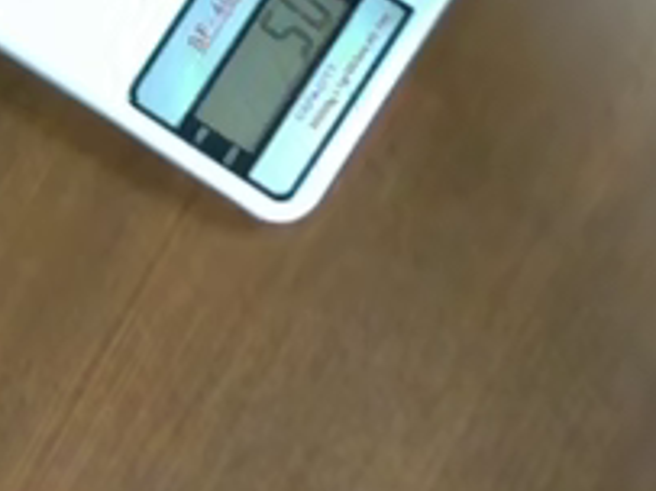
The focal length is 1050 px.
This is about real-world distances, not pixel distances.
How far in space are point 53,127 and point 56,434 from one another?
9.3cm

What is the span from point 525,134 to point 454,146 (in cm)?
2.2

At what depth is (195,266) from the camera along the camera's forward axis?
0.316 metres

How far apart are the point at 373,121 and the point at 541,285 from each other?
0.232 feet

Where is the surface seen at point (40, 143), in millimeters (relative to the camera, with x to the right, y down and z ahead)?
(-88, -31, 313)

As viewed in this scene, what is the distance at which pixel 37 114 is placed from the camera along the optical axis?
313mm

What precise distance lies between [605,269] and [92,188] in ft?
0.513

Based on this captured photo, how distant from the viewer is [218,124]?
11.75 inches

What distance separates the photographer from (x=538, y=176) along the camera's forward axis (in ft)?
1.065

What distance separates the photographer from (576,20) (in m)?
0.327

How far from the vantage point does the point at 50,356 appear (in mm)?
311

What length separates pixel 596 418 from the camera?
1.062ft

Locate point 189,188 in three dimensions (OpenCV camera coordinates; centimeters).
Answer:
(-4.3, -1.7, 31.6)

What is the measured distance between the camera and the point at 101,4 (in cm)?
29.2

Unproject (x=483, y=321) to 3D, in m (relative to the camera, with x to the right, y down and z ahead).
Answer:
(0.045, 0.023, 0.322)

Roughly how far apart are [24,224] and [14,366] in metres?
0.043

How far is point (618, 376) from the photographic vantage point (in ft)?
1.065
